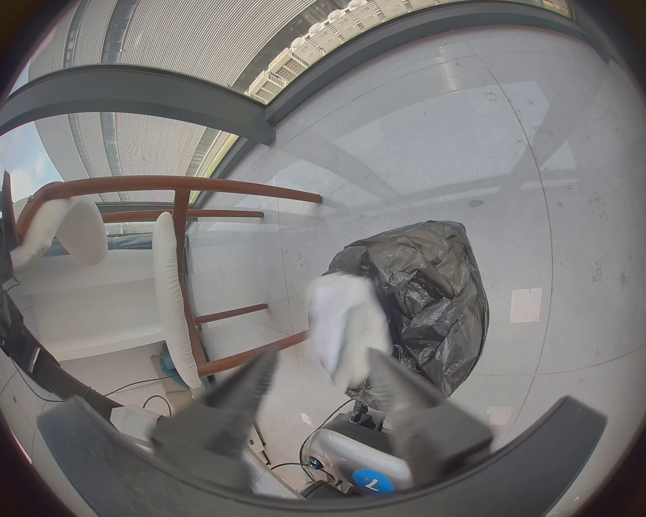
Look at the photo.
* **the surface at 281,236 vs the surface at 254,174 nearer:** surface at 281,236
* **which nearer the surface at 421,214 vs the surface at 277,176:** surface at 421,214
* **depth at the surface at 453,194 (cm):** 31.7
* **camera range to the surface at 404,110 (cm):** 34.9
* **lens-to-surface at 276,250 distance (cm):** 71.4
